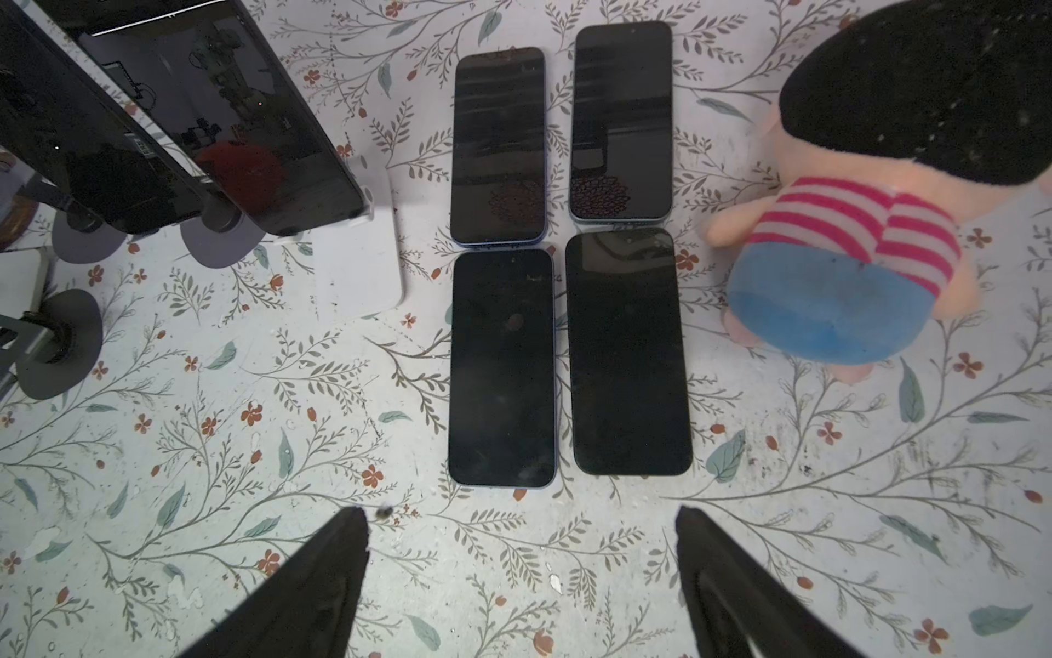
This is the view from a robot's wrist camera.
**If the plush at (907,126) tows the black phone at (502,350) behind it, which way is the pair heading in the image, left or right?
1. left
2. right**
2.

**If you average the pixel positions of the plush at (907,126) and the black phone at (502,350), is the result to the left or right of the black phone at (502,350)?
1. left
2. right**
2.

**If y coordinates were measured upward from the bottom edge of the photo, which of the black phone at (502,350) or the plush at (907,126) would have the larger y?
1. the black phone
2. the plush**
2.

